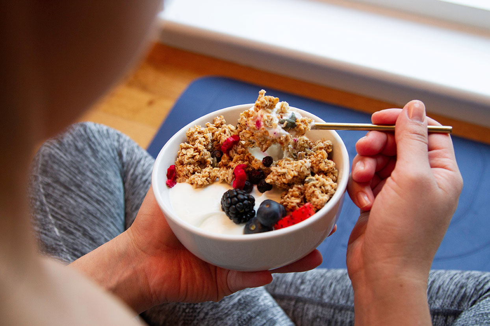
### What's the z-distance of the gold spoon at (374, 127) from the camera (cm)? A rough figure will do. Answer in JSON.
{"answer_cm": 38}

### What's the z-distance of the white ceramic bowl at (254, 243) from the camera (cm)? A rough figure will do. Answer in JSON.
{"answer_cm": 32}

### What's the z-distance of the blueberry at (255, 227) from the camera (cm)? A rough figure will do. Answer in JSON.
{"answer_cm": 33}

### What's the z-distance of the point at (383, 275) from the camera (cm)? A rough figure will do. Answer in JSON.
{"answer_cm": 35}

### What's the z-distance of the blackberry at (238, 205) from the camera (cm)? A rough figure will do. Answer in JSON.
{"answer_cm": 33}

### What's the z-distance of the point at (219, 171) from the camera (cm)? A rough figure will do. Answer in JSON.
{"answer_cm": 37}

